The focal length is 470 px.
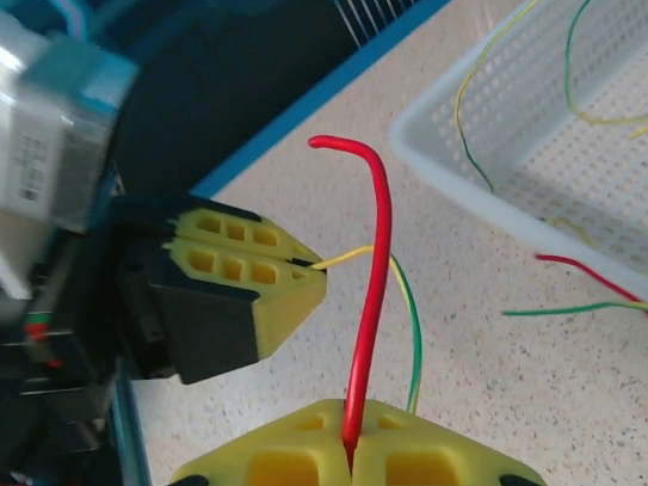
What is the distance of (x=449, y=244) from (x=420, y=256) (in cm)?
2.7

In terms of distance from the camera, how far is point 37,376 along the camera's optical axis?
0.489ft

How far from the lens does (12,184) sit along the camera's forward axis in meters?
0.122

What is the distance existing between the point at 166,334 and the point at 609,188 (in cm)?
34.6

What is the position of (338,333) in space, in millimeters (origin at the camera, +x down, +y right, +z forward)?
(80, 13, 413)

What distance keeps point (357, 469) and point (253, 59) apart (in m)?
0.680

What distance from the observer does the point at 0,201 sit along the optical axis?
4.89 inches

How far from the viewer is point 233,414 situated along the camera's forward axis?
1.366 feet

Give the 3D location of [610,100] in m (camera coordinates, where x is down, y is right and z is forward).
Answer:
(-0.128, 0.258, 0.408)

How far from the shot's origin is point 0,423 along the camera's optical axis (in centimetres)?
37.6

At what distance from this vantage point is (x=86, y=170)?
12.3cm

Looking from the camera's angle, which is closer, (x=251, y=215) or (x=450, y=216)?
(x=251, y=215)

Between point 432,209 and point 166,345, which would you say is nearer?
point 166,345

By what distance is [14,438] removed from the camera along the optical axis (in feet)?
1.257

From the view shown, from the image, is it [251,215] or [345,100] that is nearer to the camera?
[251,215]

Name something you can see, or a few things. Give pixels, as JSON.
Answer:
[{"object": "red cable", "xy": [377, 258]}]

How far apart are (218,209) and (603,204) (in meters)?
0.305

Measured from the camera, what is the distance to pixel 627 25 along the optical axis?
415mm
